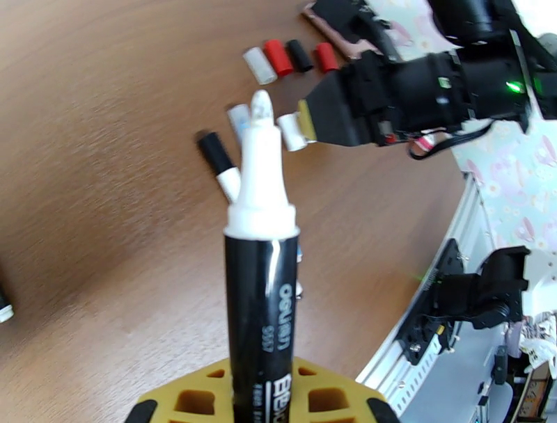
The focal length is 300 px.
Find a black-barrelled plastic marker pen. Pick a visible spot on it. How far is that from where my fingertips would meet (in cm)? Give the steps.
Where the fingertips would meet: at (271, 364), depth ~ 9.0 cm
Black-barrelled plastic marker pen: at (262, 231), depth ~ 5.4 cm
Forward = object depth - fingertip depth = 5.4 - 9.0 = -3.6 cm
Right of the fingertips ~ -0.3 cm
Down from the fingertips ~ -4.6 cm
Straight-line distance = sqrt(forward**2 + right**2 + down**2) = sqrt((-3.6)**2 + (-0.3)**2 + (-4.6)**2) = 5.8 cm
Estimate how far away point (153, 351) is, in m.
0.178
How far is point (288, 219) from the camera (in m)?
0.057
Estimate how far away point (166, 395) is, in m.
0.064
